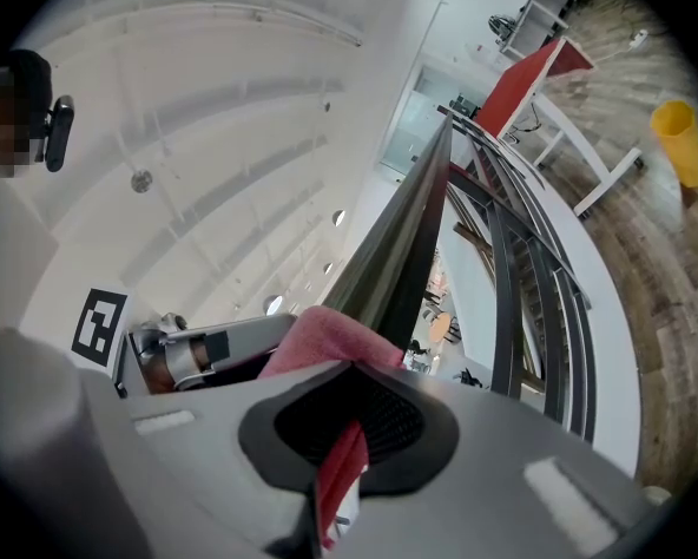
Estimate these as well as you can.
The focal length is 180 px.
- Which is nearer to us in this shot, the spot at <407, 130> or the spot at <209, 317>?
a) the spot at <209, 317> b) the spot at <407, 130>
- a)
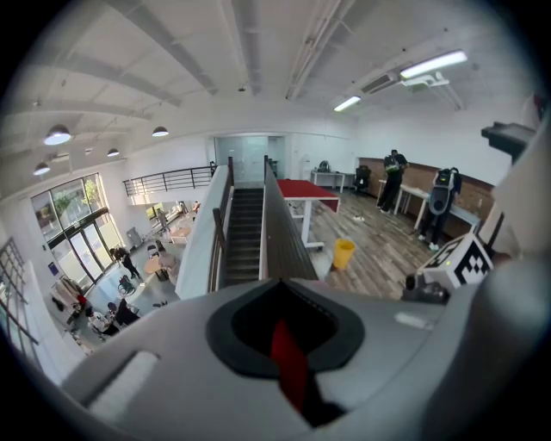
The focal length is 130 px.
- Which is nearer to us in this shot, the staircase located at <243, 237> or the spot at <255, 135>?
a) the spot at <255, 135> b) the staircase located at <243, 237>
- b)
